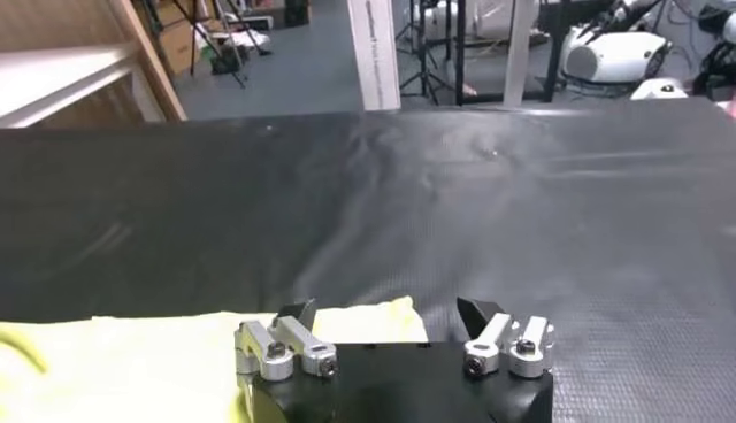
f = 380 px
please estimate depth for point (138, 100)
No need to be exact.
approximately 4 feet
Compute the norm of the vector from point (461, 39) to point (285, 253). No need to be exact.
approximately 7 feet
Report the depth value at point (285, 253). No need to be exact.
approximately 1 foot
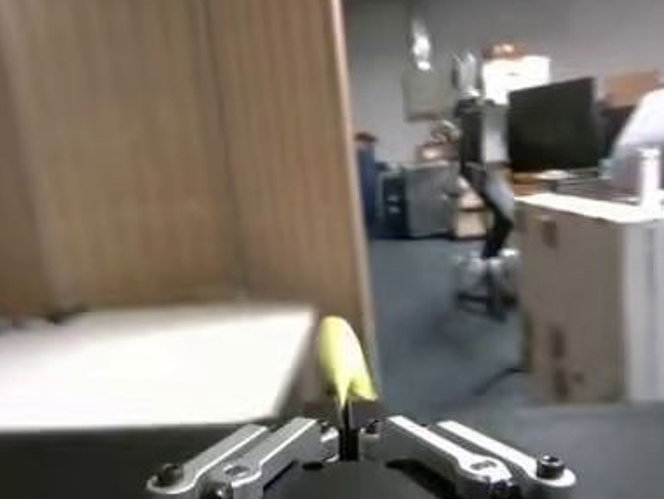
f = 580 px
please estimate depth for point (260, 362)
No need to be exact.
approximately 3 feet
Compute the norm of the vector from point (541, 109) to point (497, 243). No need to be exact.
approximately 6 feet
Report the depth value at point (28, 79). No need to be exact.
approximately 5 feet
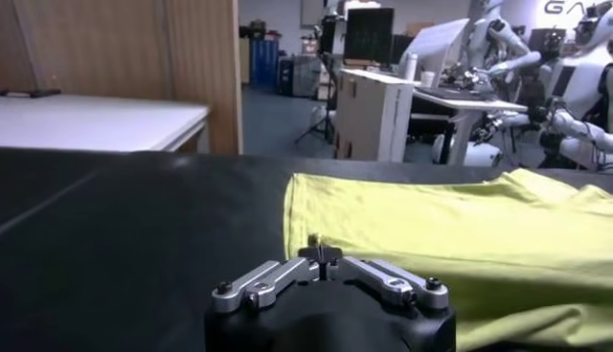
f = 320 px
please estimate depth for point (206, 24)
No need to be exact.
approximately 3 feet
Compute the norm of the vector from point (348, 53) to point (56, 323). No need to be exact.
approximately 7 feet
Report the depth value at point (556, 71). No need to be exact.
approximately 6 feet
